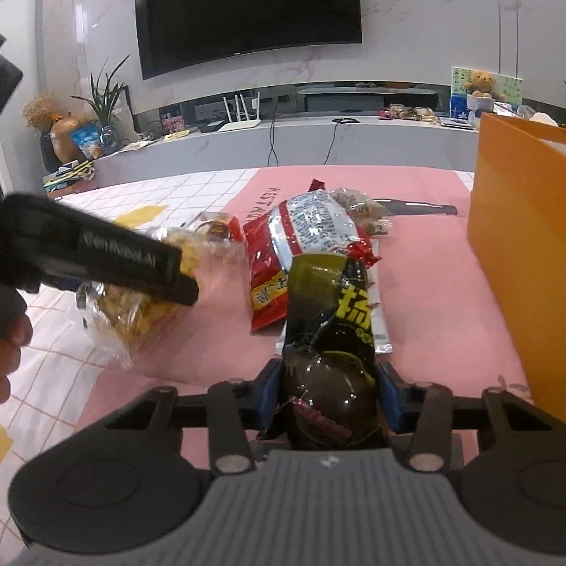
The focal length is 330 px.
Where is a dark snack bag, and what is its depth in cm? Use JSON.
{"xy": [329, 386], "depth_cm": 10.7}
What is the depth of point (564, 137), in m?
0.21
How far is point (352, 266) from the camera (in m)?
0.12
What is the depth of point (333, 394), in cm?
10.6
